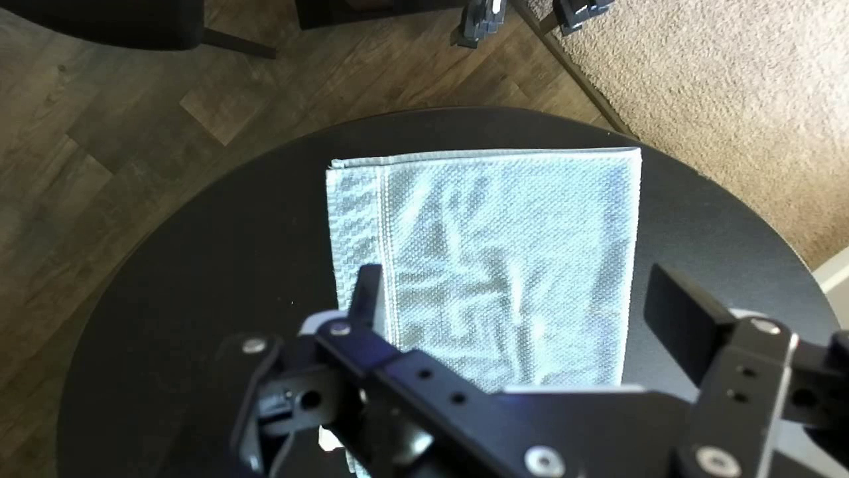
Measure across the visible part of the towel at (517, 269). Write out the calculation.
Actual size: about 33.6 cm
Opposite edges: (334, 273), (632, 268)
Size in the image = sqrt((632 - 334)^2 + (273 - 268)^2) = 298 px
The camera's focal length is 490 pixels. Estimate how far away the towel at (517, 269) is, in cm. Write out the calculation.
Depth = focal length * actual size / size in the image = 490 * 33.6 / 298 = 55.2 cm
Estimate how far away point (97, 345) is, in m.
0.579
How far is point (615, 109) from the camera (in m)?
1.247
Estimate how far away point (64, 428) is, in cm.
61.1
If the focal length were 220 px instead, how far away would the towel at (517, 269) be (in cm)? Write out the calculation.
Depth = focal length * actual size / size in the image = 220 * 33.6 / 298 = 24.8 cm
